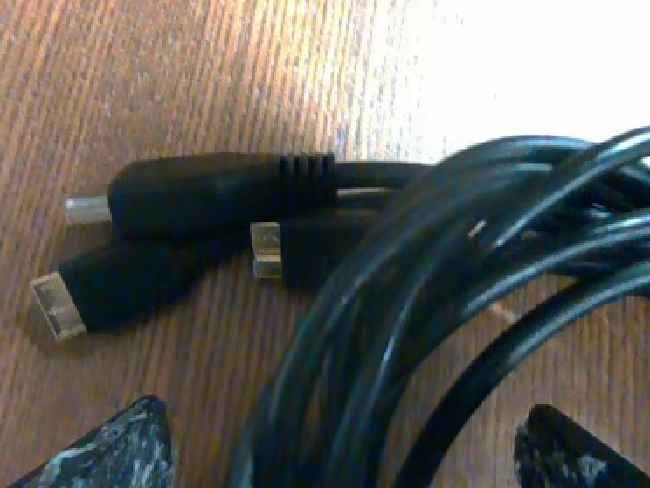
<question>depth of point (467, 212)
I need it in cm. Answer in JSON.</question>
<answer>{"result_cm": 8.8}</answer>
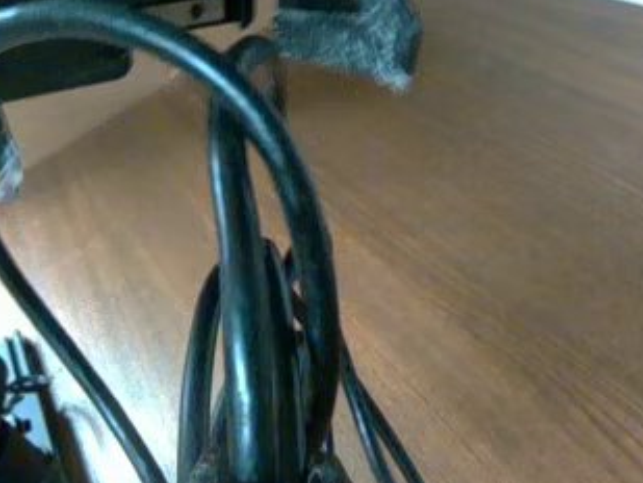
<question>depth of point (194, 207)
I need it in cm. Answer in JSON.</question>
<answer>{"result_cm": 75.4}</answer>
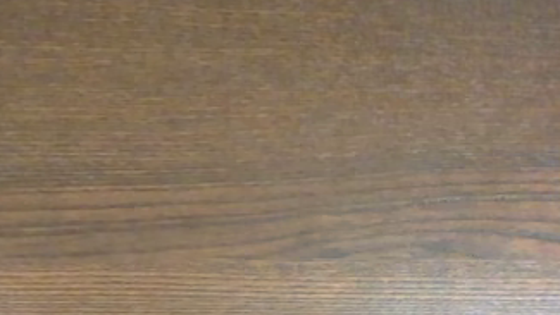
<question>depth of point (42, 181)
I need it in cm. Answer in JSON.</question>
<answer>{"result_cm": 24.5}</answer>
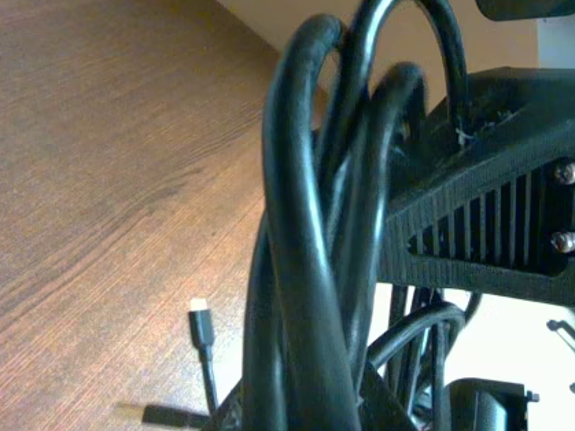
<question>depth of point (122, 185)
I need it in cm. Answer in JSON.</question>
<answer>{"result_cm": 48.3}</answer>
